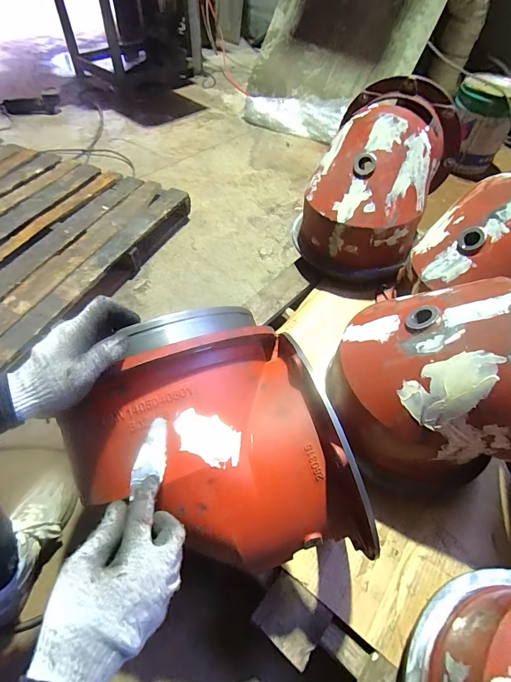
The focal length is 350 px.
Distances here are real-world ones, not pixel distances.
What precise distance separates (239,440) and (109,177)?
1226 mm

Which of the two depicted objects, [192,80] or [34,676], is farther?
[192,80]

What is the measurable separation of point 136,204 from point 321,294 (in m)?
0.726

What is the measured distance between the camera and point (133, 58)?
85.86 inches

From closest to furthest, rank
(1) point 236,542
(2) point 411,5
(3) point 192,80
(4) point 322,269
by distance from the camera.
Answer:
(1) point 236,542
(4) point 322,269
(2) point 411,5
(3) point 192,80

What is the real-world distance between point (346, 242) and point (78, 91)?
2.153m

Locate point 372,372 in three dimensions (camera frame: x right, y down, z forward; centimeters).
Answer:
(18.5, 4.9, 55.7)

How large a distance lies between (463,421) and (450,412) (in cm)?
1.9

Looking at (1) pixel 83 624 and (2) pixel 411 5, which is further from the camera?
(2) pixel 411 5

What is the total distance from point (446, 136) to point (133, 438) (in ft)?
3.228

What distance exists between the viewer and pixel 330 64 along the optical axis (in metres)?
1.669

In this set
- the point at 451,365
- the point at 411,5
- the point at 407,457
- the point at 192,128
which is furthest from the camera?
the point at 192,128

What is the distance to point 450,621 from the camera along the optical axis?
484 millimetres

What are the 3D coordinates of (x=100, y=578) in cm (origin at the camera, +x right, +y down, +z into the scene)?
(-12.5, 19.2, 28.5)

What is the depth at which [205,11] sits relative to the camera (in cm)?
190.5

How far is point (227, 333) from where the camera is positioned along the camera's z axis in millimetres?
411

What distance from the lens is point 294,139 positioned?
5.470 ft

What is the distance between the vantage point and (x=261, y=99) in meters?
1.749

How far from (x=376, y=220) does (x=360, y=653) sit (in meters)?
0.805

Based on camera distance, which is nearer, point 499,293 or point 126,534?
point 126,534

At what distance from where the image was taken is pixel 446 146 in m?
0.878

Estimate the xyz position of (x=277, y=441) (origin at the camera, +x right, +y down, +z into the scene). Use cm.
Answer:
(2.5, 11.8, 41.3)

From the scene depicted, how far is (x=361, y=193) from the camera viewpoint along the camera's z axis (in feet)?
2.677
